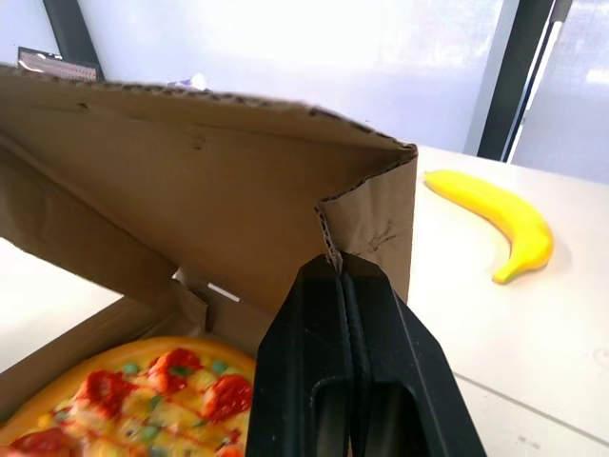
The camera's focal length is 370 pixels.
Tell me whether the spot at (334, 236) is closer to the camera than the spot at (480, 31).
Yep.
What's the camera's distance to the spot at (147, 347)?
249mm.
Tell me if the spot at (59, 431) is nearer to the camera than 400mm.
Yep.
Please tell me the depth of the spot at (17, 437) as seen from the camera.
205mm.
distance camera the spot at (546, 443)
222mm.
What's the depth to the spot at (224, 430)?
209mm.
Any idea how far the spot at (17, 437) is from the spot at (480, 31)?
782mm.
